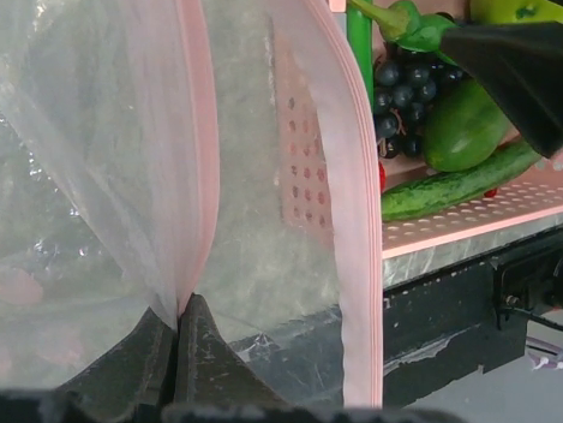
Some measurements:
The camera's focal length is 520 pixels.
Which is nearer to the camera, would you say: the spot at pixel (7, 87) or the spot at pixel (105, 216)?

the spot at pixel (7, 87)

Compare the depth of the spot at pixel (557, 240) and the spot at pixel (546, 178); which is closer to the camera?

the spot at pixel (546, 178)

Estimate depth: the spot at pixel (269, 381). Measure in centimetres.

approx. 40.6 cm

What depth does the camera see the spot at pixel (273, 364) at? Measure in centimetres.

approx. 40.6 cm

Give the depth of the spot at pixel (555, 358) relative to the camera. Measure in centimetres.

approx. 62.0 cm

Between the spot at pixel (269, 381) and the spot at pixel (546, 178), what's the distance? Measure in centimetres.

approx. 30.0 cm

